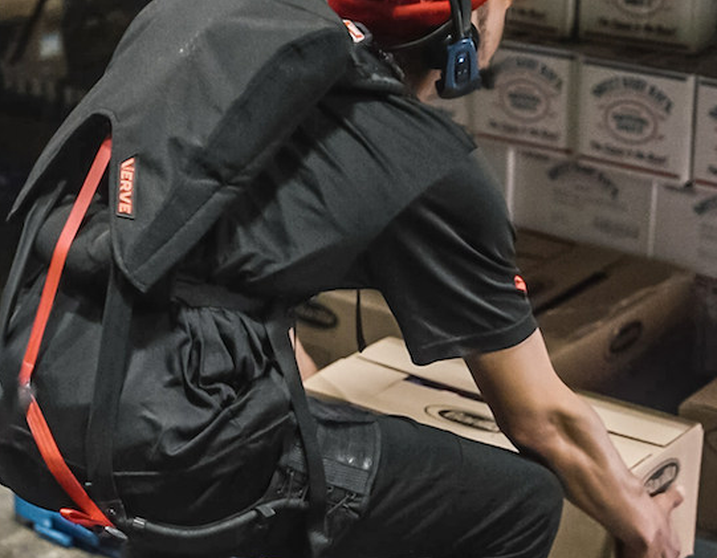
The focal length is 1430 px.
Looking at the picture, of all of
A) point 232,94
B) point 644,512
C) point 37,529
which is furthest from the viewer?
point 37,529

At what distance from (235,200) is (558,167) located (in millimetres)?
1840

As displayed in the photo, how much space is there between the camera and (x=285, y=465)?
6.40 feet

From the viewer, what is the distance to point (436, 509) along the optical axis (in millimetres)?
2053

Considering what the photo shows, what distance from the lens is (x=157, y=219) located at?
178 cm

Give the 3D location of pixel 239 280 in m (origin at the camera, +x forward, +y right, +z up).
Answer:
(1.86, -0.16, 0.00)

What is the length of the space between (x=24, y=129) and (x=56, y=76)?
20 cm

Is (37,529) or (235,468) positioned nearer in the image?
(235,468)

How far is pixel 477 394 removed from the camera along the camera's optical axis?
8.83ft

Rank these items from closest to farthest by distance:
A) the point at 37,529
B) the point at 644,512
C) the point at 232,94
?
the point at 232,94 → the point at 644,512 → the point at 37,529

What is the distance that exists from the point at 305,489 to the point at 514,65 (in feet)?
5.33

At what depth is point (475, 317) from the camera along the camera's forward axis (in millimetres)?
1910

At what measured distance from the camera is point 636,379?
10.5 feet

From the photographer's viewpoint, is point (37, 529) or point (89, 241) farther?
point (37, 529)

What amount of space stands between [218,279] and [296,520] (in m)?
0.38

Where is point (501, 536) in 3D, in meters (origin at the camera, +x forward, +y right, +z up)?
(2.11, 0.21, -0.38)

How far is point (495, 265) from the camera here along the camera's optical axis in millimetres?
1910

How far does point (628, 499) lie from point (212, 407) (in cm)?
67

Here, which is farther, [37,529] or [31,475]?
[37,529]

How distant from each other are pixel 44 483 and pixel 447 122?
74 centimetres

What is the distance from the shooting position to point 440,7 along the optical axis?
78.5 inches

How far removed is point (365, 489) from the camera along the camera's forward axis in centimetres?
200

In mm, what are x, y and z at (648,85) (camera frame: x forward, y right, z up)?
(3132, 634, 423)
